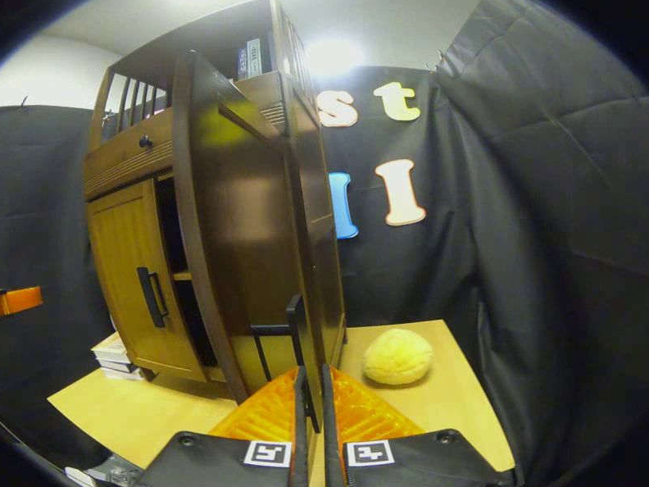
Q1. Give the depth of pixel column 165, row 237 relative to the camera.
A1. about 44.8 cm

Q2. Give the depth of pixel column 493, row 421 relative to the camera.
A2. about 32.8 cm

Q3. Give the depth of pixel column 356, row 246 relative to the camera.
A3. about 112.6 cm

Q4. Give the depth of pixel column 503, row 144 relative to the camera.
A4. about 66.4 cm

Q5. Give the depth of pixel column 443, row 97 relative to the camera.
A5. about 101.9 cm

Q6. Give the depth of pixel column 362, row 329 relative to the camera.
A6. about 86.3 cm

